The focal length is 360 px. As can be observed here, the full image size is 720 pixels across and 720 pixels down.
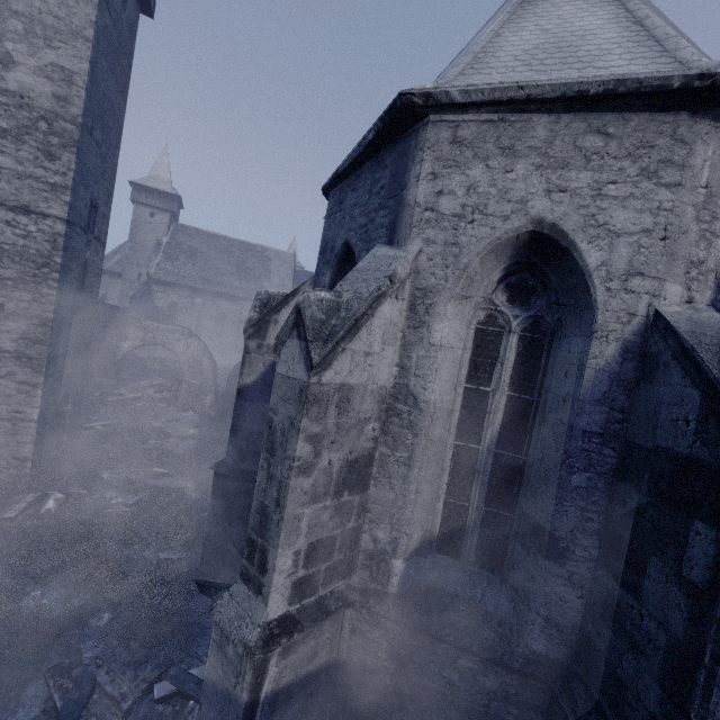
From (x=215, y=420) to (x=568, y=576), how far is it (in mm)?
15866

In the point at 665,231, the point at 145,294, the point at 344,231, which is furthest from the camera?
the point at 145,294

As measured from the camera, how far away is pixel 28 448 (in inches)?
348

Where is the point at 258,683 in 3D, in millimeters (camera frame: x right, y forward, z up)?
(-892, 3154, -2834)

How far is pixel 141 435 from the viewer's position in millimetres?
13141

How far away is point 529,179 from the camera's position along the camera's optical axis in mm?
3426

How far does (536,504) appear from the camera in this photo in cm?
360

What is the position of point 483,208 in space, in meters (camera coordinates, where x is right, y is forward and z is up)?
(1.21, 3.54, 1.49)

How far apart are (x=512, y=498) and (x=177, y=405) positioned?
17.5 m

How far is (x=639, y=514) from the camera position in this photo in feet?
9.52

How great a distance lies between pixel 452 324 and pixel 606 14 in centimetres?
432

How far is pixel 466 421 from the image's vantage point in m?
4.02

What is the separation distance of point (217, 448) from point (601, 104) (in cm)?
1345

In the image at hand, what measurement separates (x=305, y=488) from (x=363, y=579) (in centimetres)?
155

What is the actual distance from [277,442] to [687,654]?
3.25 m

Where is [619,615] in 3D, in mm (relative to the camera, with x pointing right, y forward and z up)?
(2088, 2898, -2061)

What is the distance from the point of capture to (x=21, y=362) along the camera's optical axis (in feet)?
28.1

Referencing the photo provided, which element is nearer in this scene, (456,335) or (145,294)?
(456,335)

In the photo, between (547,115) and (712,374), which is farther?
(547,115)

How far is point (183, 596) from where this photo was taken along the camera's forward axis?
630 cm

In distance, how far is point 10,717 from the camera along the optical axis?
414 cm

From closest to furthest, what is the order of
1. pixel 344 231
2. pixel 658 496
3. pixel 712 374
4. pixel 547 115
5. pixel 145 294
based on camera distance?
pixel 712 374
pixel 658 496
pixel 547 115
pixel 344 231
pixel 145 294

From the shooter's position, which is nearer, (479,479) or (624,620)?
(624,620)
